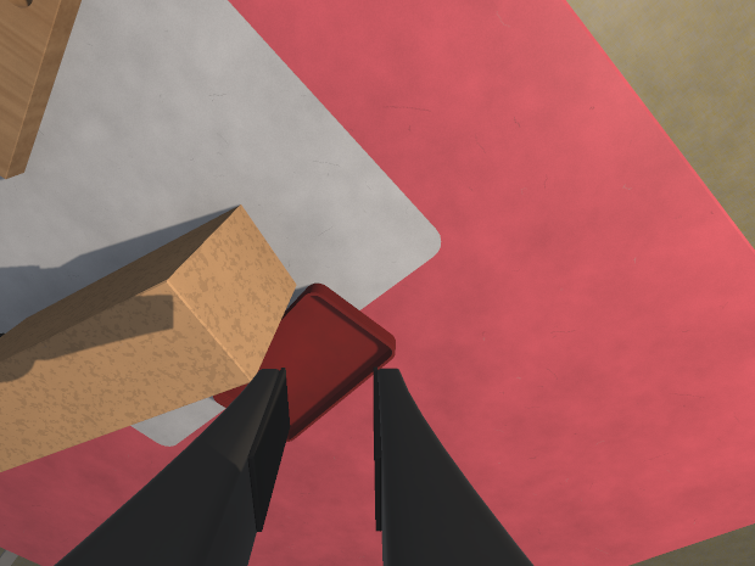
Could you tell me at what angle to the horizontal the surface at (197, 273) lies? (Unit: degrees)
90 degrees
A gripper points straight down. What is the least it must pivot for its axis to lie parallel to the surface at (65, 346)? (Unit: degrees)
90 degrees
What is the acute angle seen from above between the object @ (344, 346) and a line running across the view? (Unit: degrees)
49 degrees
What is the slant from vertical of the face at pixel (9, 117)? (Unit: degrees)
90 degrees
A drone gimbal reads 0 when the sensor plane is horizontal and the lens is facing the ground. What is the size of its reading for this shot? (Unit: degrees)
31 degrees
